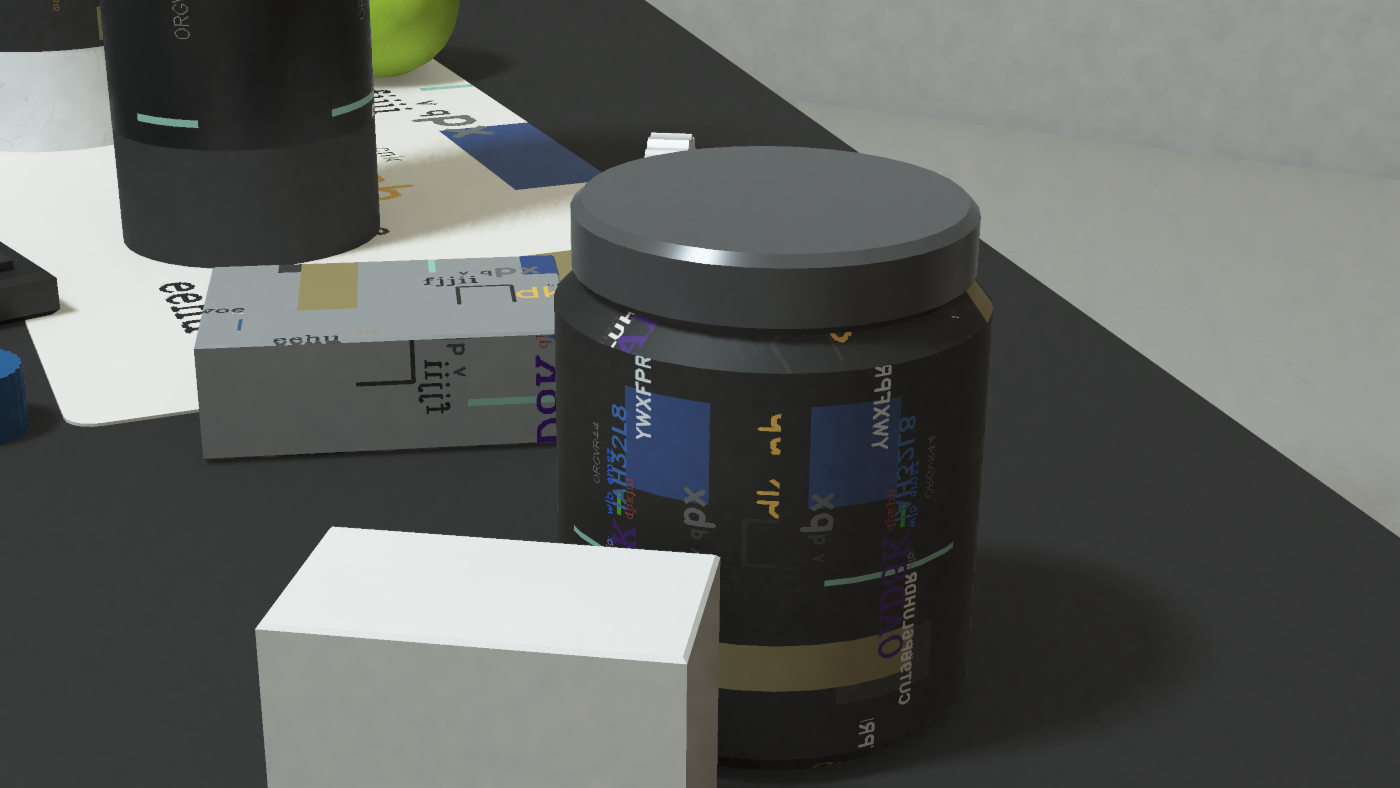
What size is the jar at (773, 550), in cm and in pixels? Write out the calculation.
Real span ≈ 12.4 cm
Opposite edges: (773, 146), (773, 769)
Span in the image = 769 - 146 = 623 px
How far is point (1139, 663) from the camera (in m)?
0.426
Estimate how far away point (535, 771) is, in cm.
32.6
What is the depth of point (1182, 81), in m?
4.150
